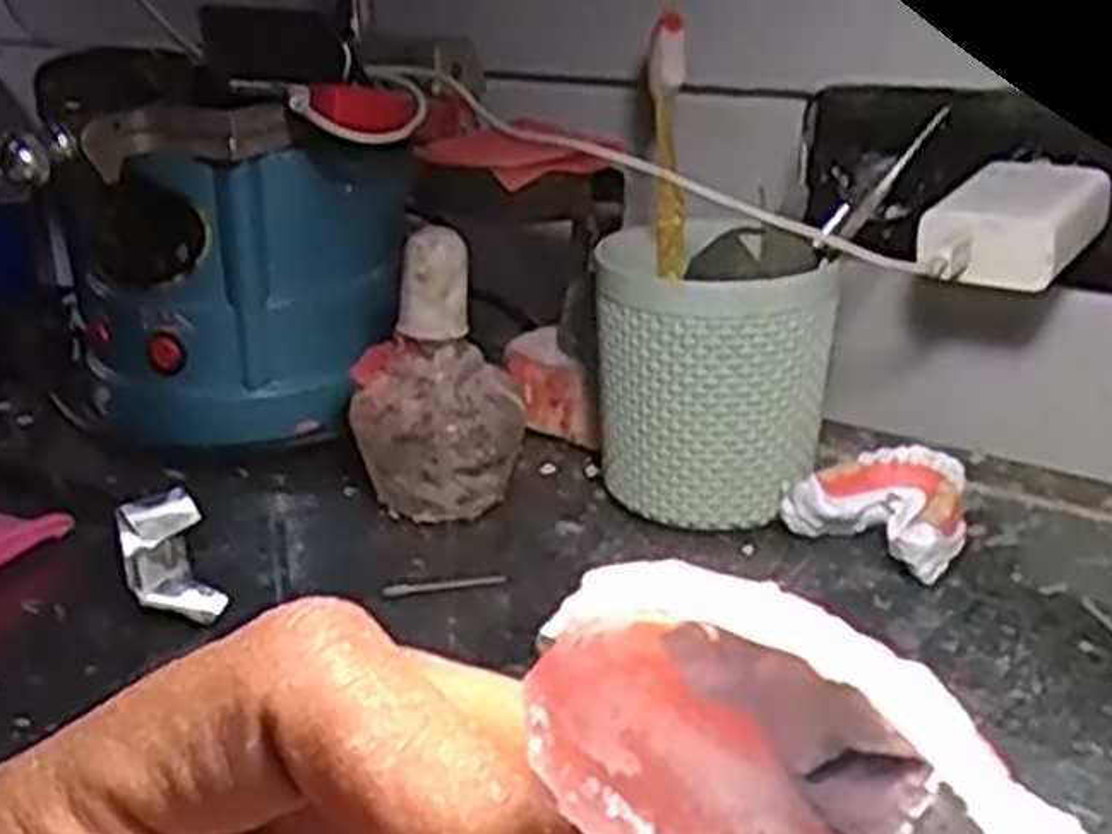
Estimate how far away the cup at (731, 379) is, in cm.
54.5
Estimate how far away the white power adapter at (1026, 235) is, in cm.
53.4
